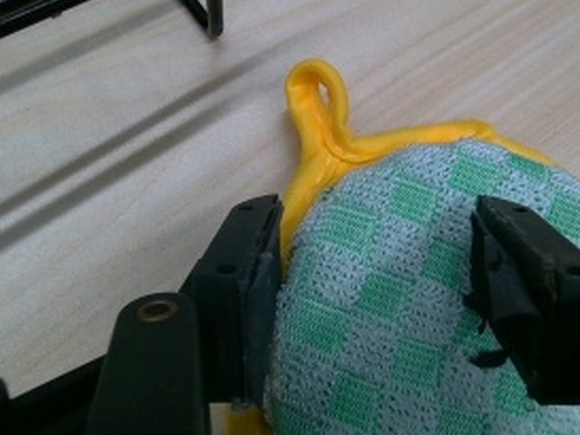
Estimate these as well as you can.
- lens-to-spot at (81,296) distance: 12 cm
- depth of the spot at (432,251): 10 cm
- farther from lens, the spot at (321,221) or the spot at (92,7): the spot at (92,7)
